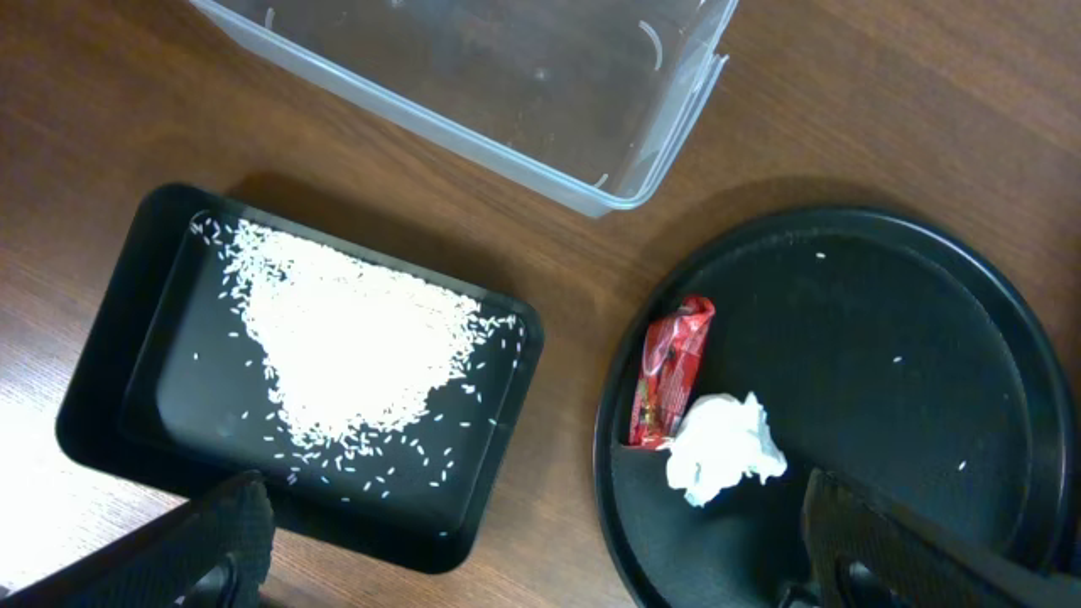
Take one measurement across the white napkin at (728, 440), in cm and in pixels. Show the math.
Real span: about 7.7 cm
Edges: (667, 464), (768, 426)
Span in the image = sqrt((768 - 667)^2 + (464 - 426)^2) = 108 px
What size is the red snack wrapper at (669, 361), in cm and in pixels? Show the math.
Real span: about 10.9 cm
Edges: (645, 448), (687, 298)
Span in the image = sqrt((687 - 645)^2 + (448 - 298)^2) = 156 px
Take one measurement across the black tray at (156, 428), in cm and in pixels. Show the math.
Real span: about 27.0 cm
Edges: (100, 311), (502, 453)
Span in the image = sqrt((502 - 100)^2 + (453 - 311)^2) = 426 px
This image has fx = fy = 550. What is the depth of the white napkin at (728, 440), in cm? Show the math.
Distance = focal length * real span / span in the image = 550 * 7.7 / 108 = 39.2 cm
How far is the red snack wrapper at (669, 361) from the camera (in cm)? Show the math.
Distance = focal length * real span / span in the image = 550 * 10.9 / 156 = 38.4 cm
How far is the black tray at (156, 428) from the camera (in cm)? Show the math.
Distance = focal length * real span / span in the image = 550 * 27.0 / 426 = 34.9 cm
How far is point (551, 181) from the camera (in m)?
0.330
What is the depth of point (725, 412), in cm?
37.3
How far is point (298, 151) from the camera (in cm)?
38.8
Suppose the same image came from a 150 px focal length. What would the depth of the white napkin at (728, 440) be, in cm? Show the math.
Distance = focal length * real span / span in the image = 150 * 7.7 / 108 = 10.7 cm
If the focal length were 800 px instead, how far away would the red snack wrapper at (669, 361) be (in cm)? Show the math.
Distance = focal length * real span / span in the image = 800 * 10.9 / 156 = 55.9 cm
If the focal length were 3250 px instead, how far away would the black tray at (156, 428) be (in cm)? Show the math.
Distance = focal length * real span / span in the image = 3250 * 27.0 / 426 = 206.0 cm
